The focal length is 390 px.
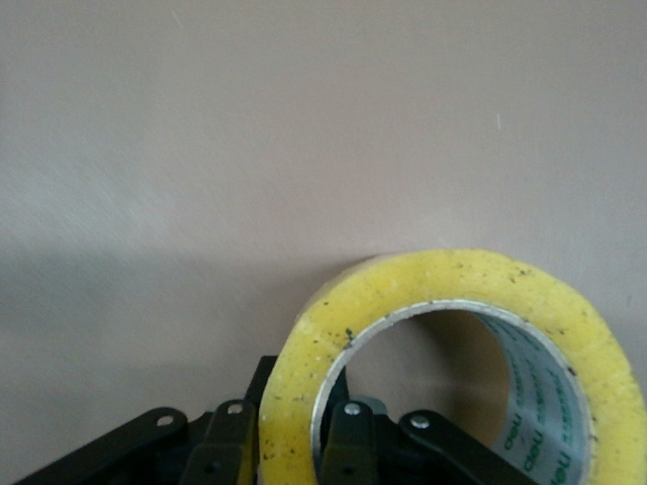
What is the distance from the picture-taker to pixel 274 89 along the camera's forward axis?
0.576 feet

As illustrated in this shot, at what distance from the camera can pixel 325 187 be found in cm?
17.3

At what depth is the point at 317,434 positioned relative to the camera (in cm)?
11.2

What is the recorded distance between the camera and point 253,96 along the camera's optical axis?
0.175 metres

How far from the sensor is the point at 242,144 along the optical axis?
173mm

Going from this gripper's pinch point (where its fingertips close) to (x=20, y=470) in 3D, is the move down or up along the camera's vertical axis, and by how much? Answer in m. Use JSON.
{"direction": "down", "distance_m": 0.029}

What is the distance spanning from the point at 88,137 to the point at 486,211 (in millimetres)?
180

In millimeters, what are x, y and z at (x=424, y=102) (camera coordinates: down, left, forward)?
(-66, -44, 178)

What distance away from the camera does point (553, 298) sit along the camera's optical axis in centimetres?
11.3

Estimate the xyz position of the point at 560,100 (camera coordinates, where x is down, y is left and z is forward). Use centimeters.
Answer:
(-6.8, -10.9, 18.1)

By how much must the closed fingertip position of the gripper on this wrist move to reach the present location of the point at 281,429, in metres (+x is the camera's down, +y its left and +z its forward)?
(-0.010, 0.003, -0.052)

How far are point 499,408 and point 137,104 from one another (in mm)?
201

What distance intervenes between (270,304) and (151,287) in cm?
5.2

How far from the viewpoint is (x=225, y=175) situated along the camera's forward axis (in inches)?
6.78

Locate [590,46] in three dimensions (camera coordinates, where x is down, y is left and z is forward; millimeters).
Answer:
(-95, -125, 184)

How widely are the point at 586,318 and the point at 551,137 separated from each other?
102mm

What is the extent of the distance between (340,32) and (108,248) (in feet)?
0.463

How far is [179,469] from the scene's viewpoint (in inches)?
4.17

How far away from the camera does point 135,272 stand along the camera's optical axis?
0.168 meters

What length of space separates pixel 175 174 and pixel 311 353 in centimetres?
10.5

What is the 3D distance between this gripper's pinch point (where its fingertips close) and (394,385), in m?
0.040

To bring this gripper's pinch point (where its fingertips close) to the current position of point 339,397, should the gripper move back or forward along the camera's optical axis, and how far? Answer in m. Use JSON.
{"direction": "back", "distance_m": 0.036}
